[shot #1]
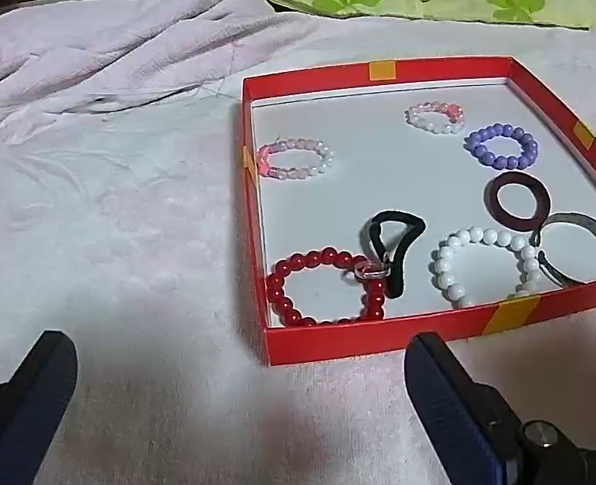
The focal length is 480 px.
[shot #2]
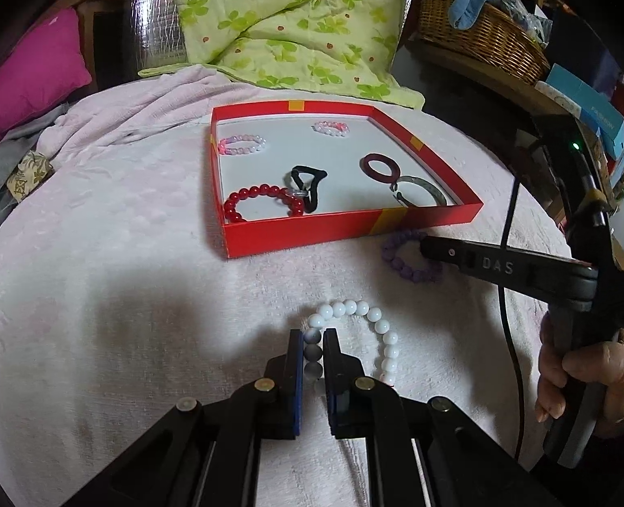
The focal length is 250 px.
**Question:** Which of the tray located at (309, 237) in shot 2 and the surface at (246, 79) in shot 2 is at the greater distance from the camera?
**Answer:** surface at (246, 79) in shot 2

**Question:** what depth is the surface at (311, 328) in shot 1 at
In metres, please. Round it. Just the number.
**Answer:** 0.21

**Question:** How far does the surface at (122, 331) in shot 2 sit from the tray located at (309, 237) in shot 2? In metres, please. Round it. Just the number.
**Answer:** 0.15

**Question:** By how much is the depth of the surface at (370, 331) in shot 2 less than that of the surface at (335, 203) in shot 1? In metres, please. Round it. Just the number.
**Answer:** 0.16

